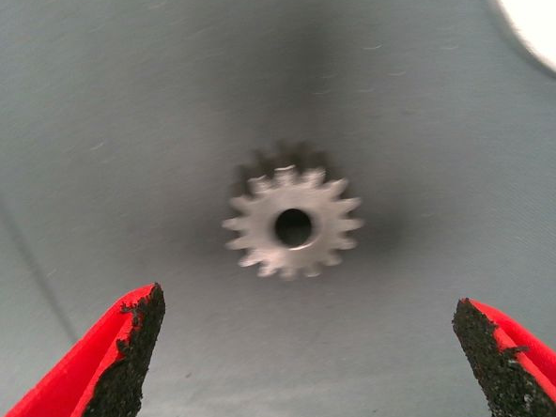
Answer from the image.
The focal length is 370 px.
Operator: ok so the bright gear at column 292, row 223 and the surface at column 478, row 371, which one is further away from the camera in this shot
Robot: bright gear at column 292, row 223
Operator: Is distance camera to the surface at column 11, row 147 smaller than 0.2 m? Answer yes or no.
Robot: yes
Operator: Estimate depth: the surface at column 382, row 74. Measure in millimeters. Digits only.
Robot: 117
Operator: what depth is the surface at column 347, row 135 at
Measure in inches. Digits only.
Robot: 5
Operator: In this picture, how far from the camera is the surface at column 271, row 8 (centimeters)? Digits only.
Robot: 11
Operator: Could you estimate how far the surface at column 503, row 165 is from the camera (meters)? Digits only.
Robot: 0.14
